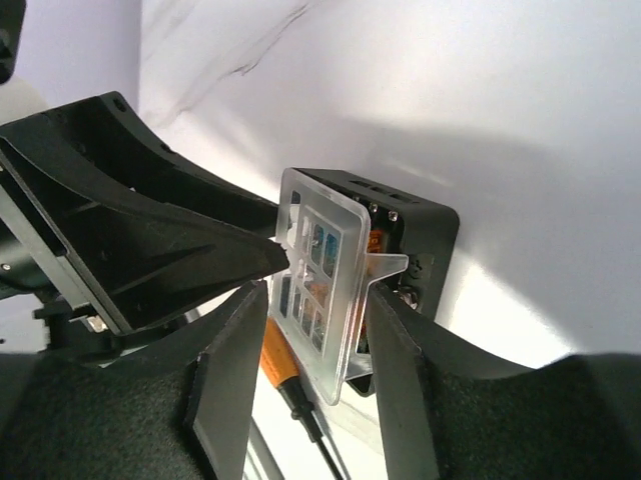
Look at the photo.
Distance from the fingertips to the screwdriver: 142 millimeters.
